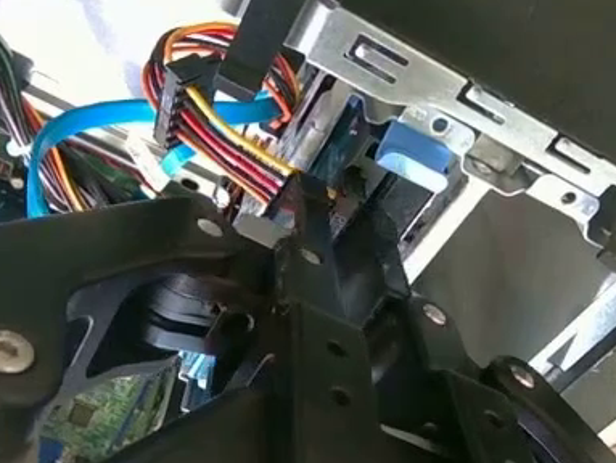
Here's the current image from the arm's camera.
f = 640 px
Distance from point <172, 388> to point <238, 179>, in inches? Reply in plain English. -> distance from point <238, 179> to point <172, 388> is roughly 8.4 in
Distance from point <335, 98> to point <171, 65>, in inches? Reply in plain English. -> distance from point <171, 65> to point <335, 98> is roughly 1.6 in
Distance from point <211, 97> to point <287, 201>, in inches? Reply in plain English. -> distance from point <287, 201> to point <211, 97> is roughly 1.3 in
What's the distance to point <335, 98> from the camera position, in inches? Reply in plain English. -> Relative to the camera, point <335, 98> sits at a depth of 6.3 in.
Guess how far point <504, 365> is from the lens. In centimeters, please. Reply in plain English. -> The range from the camera to point <504, 365> is 12.2 cm.
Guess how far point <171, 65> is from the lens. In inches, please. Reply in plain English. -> The range from the camera to point <171, 65> is 5.8 in.
